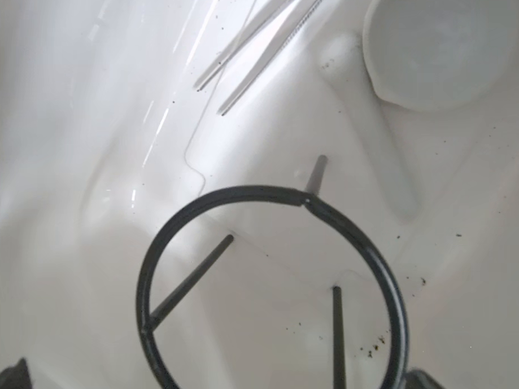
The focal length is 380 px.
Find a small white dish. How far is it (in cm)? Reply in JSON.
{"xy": [443, 35], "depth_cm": 17.3}
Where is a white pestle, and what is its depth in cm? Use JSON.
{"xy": [378, 134], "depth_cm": 20.3}
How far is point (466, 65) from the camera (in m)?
0.173
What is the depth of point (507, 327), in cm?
20.7
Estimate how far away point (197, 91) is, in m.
0.231
